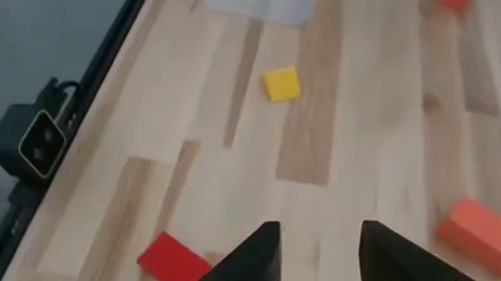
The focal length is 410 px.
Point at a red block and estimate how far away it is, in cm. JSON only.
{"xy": [170, 261], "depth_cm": 29.8}
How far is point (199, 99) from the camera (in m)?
0.398
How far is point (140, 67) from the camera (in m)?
0.416
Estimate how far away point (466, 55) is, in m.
0.457
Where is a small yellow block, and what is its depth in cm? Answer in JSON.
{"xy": [281, 82], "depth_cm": 40.3}
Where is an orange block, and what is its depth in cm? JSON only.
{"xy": [491, 238], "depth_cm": 30.8}
